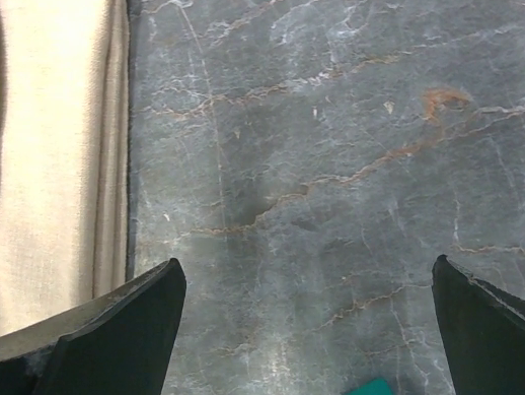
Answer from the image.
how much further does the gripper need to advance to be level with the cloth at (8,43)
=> 15.2 centimeters
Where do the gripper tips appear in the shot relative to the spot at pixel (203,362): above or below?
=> above
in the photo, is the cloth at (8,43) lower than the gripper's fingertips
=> no
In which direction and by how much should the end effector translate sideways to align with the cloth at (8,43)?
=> 17.1 centimeters left
